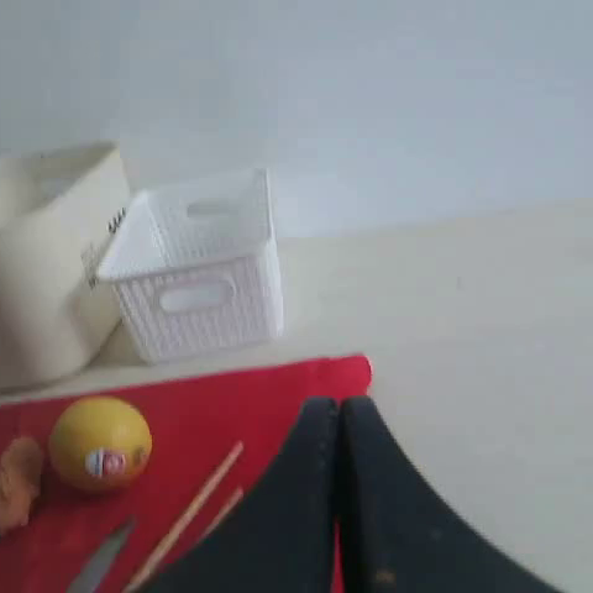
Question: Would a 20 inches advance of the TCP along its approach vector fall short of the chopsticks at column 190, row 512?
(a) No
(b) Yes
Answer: a

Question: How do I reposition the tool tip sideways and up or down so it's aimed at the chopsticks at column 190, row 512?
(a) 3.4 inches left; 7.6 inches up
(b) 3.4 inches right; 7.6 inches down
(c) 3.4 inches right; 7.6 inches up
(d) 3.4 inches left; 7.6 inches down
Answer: d

